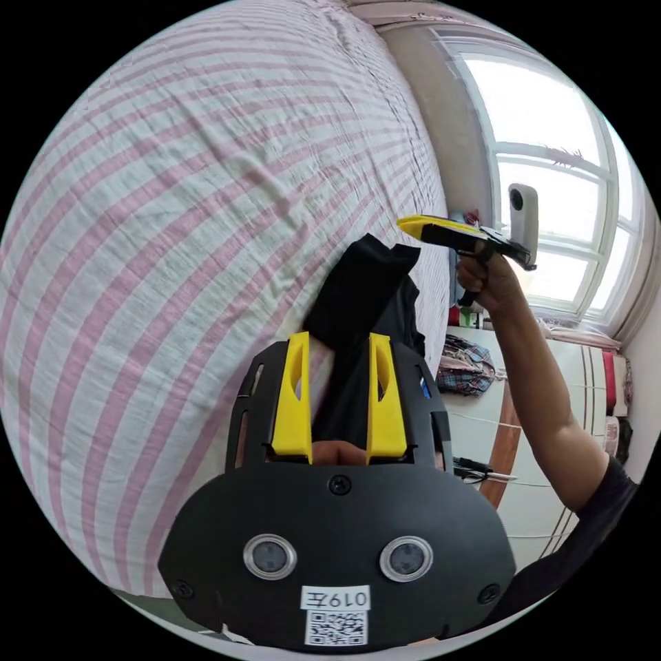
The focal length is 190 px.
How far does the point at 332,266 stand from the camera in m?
0.263

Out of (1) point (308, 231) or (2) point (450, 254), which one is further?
(2) point (450, 254)

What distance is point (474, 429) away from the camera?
62.59 inches

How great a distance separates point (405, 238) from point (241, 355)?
19.99 inches

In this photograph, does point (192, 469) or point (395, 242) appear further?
point (395, 242)

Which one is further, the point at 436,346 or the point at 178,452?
the point at 436,346

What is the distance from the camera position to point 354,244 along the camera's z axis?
26.3 cm

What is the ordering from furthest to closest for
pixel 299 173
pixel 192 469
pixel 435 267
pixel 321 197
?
1. pixel 435 267
2. pixel 321 197
3. pixel 299 173
4. pixel 192 469

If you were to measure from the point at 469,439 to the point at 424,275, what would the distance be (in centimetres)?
190.4

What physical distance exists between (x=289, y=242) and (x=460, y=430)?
91.00 inches

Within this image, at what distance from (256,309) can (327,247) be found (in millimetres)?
134

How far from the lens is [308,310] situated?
24.1cm

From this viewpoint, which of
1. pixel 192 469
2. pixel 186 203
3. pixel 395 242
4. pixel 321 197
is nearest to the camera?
pixel 186 203

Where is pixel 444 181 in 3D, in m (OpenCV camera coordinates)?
(0.998, -1.390, 1.240)

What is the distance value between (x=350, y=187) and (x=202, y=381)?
34.8 centimetres

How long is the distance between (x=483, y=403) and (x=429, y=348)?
1469 millimetres

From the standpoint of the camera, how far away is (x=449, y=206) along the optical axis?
141.8 cm

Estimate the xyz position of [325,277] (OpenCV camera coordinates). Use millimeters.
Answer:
(-11, -80, 257)

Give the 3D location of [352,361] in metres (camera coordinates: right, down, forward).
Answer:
(0.028, 0.035, 0.282)

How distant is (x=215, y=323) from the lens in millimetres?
151

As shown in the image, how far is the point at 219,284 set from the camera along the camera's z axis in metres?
0.149

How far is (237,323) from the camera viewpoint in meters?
0.169

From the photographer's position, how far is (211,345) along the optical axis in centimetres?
15.0
